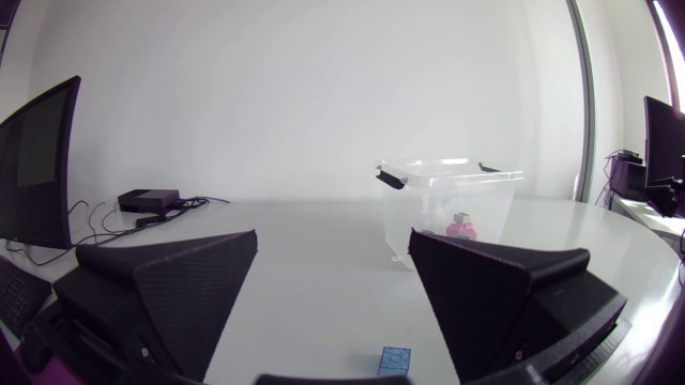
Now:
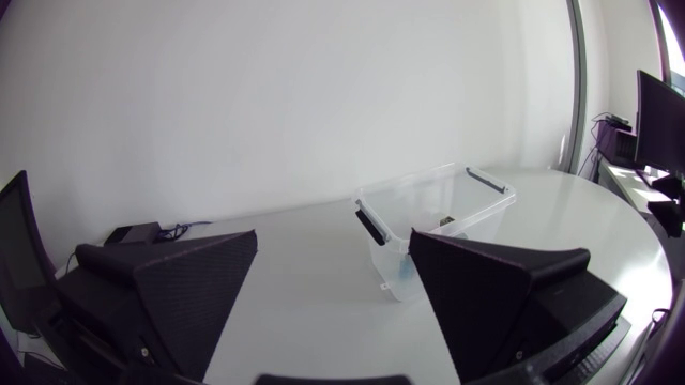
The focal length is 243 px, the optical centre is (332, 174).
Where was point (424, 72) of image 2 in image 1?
[446, 92]
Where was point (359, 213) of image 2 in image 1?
[379, 175]
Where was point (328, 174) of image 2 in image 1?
[350, 173]
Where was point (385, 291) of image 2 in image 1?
[397, 262]
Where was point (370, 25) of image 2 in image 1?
[403, 46]
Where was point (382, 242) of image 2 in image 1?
[401, 185]
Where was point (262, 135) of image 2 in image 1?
[297, 125]
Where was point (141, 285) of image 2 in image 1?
on the gripper
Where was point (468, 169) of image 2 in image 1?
[480, 164]
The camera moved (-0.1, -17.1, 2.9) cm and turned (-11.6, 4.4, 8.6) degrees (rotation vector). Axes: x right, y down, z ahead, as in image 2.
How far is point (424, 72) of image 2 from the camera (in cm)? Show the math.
Same point in image 1: (446, 92)
Lens distortion: too large to triangulate
Estimated depth ≈ 67.7 cm
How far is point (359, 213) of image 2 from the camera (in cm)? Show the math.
Same point in image 1: (379, 175)
Lens distortion: small
Without the rotation = (379, 175) rotated by (11.6, -4.4, -8.6) degrees = (357, 120)
Shift in y = 120 - 213 = -93 px
Pixels from centre = 120 - 174 = -54 px
Depth = (focal length · move down - pixels from centre · move ahead) / shift = (243 · (-17.1) - (-54) · 2.9) / (-93) = (-4155.3 - (-156.6)) / (-93) = -3998.7 / (-93) = 43.0 cm
